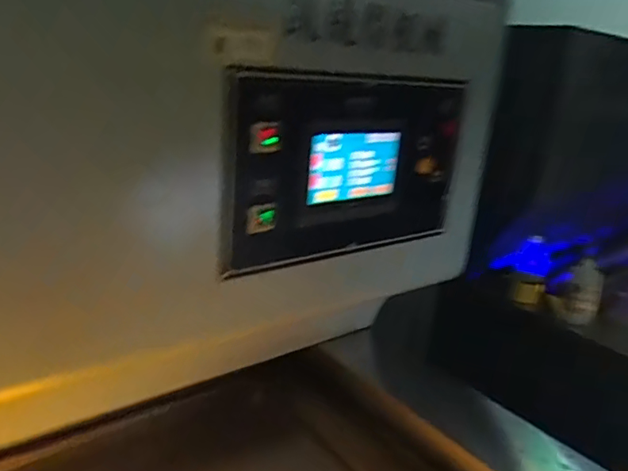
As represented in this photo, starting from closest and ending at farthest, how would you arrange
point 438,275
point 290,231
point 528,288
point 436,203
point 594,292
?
point 290,231
point 436,203
point 438,275
point 594,292
point 528,288

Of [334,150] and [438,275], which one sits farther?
[438,275]

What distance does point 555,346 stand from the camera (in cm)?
133.5

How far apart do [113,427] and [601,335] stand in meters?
1.132

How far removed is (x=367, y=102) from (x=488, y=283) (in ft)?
3.074

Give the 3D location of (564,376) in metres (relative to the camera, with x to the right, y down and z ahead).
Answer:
(0.643, 0.361, 1.356)

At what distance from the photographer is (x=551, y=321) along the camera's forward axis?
52.74 inches

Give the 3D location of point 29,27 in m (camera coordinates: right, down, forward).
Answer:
(-0.316, -0.231, 0.588)

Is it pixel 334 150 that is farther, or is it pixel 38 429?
pixel 38 429

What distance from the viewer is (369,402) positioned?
38.82 inches

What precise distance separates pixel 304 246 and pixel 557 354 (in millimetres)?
926

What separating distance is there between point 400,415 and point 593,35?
1.002m

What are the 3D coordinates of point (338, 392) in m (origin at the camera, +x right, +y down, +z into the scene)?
(0.047, 0.304, 1.026)

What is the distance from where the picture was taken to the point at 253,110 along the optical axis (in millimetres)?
603

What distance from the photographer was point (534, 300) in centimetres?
140.7

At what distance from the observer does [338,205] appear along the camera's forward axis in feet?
2.432

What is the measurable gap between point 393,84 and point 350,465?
25.48 inches

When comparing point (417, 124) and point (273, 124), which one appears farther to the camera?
point (417, 124)

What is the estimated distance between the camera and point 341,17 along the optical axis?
615 millimetres

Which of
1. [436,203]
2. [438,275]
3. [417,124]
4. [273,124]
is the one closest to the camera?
[273,124]

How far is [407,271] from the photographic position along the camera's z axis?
36.01 inches

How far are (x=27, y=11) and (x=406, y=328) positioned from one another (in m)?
1.132

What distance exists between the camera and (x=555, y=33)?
1.250 metres
